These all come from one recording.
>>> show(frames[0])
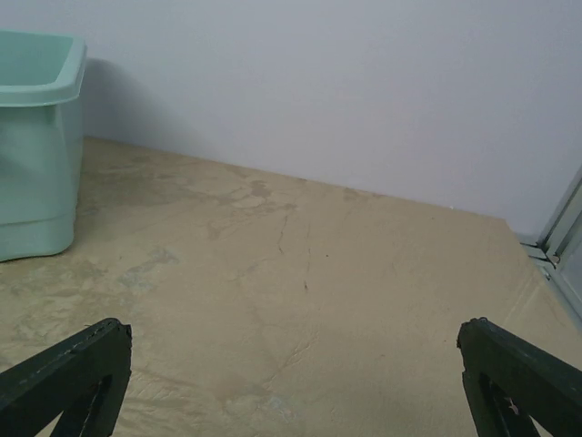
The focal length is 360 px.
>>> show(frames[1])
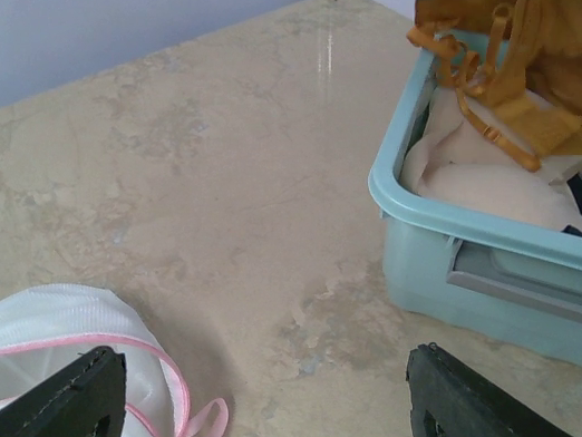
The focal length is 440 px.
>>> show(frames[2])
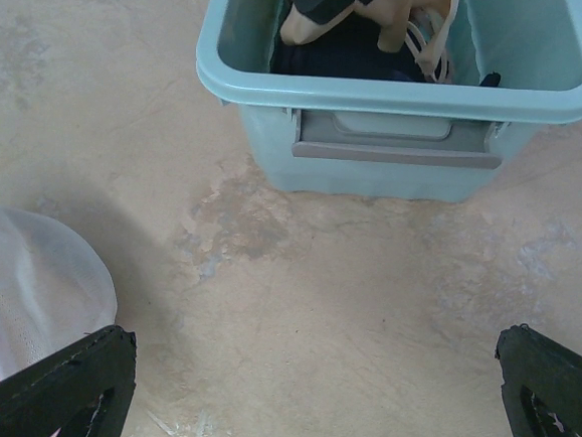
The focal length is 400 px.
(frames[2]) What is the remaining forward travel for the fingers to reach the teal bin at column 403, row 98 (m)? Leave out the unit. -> 0.125
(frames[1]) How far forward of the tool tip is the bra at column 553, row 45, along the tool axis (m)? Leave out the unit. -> 0.271
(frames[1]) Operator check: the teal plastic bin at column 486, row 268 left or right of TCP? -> right
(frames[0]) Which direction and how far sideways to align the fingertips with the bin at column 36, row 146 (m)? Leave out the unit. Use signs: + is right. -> -0.179
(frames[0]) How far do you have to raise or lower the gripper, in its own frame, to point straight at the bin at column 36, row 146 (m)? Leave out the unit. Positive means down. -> -0.009
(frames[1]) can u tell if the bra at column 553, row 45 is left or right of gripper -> right
